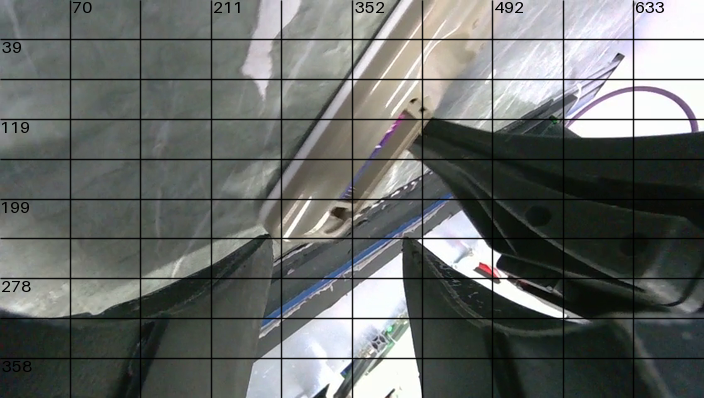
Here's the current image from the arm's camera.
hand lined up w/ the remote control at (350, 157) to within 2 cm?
no

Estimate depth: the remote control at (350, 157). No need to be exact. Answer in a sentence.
The remote control at (350, 157) lies at roughly 13 cm from the camera.

